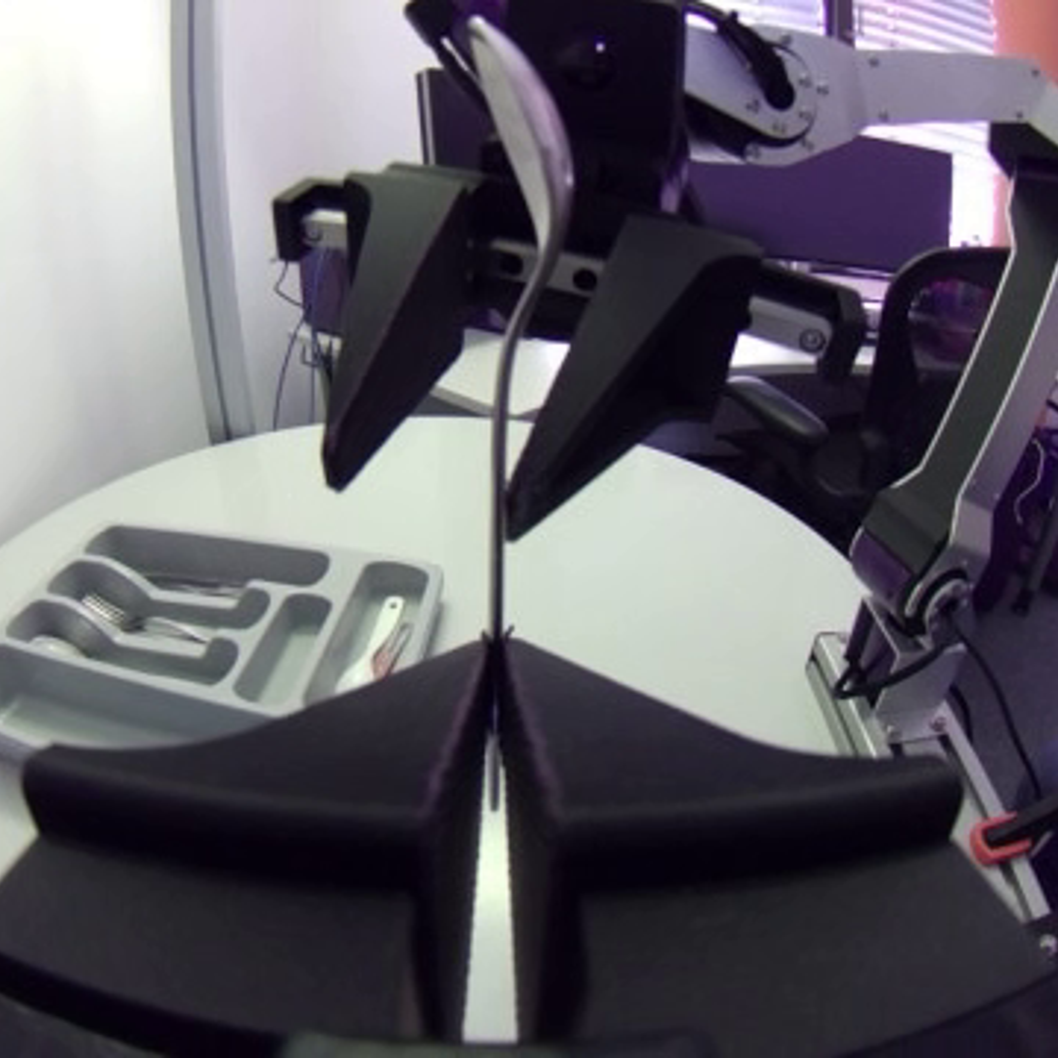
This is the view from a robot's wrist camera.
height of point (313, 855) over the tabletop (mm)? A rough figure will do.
315
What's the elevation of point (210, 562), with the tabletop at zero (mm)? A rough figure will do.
25
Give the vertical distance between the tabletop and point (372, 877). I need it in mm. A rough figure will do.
314
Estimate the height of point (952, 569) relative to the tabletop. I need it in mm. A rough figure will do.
152
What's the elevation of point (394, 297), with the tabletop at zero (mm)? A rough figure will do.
330
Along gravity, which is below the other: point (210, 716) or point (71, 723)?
point (71, 723)
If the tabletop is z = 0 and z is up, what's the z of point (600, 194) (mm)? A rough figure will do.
348
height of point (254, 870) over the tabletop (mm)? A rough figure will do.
314
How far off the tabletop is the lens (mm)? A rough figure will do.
354
